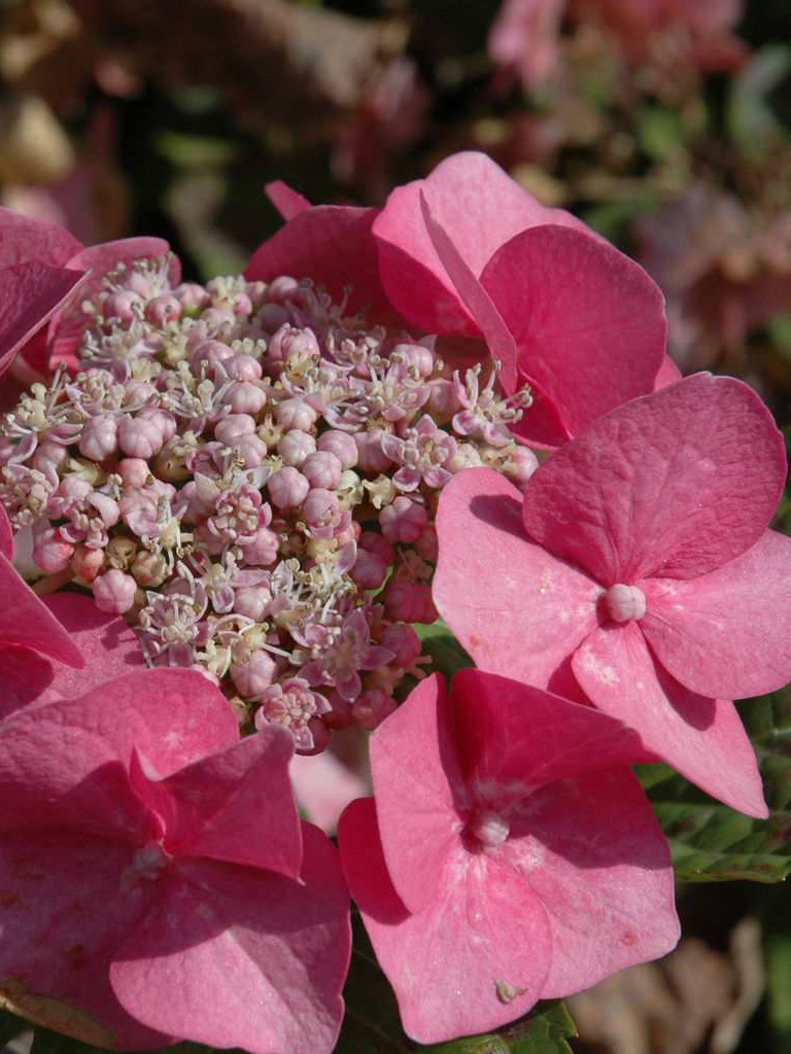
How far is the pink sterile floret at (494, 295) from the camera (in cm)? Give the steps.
Edges: (274, 183), (636, 398)
Real size ~ 5.1 cm
Apparent size = sqrt((636 - 274)**2 + (398 - 183)**2) = 421 px
Focal length ~ 2110 px
Distance = focal length * real size / apparent size = 2110 * 5.1 / 421 = 25.6 cm
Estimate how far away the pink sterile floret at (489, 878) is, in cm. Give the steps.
Edges: (439, 675), (562, 998)
Real size ~ 3.8 cm
Apparent size = sqrt((562 - 439)**2 + (998 - 675)**2) = 346 px
Distance = focal length * real size / apparent size = 2110 * 3.8 / 346 = 23.2 cm
